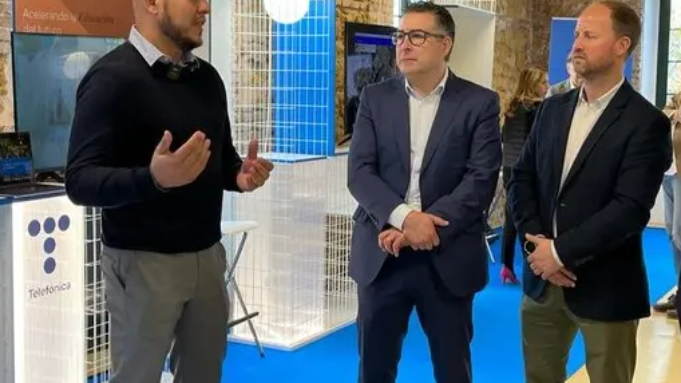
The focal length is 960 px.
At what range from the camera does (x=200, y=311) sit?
2911 millimetres

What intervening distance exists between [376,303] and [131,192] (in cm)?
108

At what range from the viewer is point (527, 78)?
7.46 meters

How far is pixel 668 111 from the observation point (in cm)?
685

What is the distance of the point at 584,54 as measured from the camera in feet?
10.1

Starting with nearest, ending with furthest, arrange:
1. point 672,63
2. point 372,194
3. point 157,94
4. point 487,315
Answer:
point 157,94 < point 372,194 < point 487,315 < point 672,63

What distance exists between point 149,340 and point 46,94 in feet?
5.71

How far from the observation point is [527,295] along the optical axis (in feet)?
10.7

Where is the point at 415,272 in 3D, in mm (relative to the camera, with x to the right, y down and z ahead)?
(254, 275, 3254)

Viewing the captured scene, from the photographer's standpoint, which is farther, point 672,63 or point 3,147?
point 672,63

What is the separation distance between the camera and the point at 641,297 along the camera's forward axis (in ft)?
10.1

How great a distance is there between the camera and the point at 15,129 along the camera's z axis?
13.4 feet

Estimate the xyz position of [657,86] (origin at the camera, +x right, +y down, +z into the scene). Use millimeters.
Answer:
(3513, -1162, 10647)

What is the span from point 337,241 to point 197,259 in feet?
11.6

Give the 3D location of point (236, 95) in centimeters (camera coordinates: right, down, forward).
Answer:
(-62, -57, 576)

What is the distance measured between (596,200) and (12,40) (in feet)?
8.02

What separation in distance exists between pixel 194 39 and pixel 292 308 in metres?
3.16

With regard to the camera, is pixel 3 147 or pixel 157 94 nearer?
pixel 157 94

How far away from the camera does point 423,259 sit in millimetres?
3239

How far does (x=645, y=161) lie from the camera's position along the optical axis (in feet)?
9.92

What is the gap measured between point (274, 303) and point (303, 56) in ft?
4.94

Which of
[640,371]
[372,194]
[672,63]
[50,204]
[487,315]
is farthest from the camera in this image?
[672,63]

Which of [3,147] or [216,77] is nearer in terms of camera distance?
[216,77]
